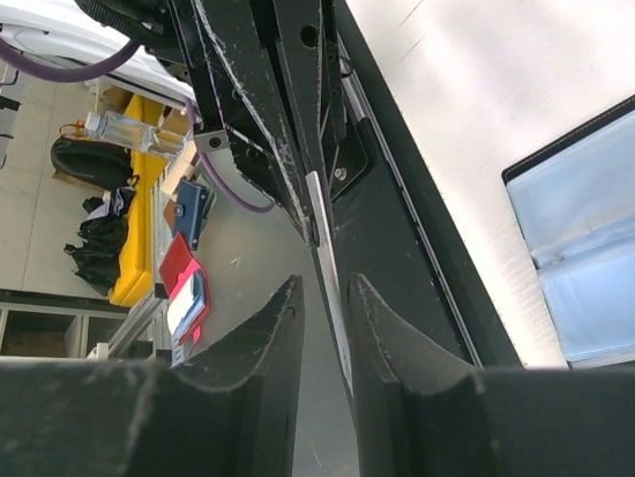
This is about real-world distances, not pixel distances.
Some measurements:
distance from point [1, 151] to point [555, 337] is roughly 0.821 m
The range offset of point [13, 229] beyond point [406, 19] is 1.985 m.
The distance from the camera to point [105, 208] is 2.571 m.
Point [555, 337] is at a depth of 0.285 m.
Of point [502, 232] and point [1, 209], the shallower in depth is point [502, 232].
The distance separating point [406, 19] and point [1, 209] is roughly 2.684 m.
The distance from point [502, 232] to point [105, 208] is 2.615 m.
